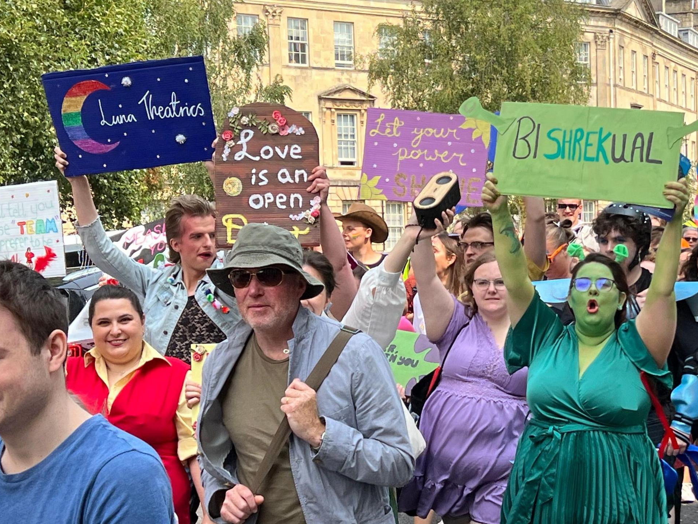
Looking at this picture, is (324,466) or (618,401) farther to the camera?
(618,401)

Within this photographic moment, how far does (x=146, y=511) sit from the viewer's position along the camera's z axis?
219cm

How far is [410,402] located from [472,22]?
1230 inches

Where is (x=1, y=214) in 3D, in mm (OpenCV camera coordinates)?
(-2186, -297, 6724)

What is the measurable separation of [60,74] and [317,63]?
40.7 m

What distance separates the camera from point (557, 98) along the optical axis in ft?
111

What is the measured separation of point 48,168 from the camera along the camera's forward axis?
2217 cm

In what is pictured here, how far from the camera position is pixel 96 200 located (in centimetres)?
2350

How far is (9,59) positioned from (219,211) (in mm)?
16136

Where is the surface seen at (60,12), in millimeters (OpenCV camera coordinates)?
(-5619, -4855, 20818)

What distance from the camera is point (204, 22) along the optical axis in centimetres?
3523

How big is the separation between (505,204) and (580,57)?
53450 millimetres

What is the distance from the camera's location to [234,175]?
5121 millimetres

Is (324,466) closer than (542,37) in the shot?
Yes

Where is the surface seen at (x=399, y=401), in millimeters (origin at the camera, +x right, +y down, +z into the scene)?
(172, 473, 3601)

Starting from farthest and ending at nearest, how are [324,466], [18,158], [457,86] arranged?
1. [457,86]
2. [18,158]
3. [324,466]

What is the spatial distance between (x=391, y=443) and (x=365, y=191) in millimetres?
2718

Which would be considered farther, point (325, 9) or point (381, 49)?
point (325, 9)

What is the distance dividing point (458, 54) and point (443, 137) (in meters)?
30.0

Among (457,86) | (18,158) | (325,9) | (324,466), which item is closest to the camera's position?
(324,466)

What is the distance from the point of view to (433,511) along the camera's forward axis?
546 cm

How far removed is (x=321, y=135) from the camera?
45720 mm

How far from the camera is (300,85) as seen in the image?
149ft
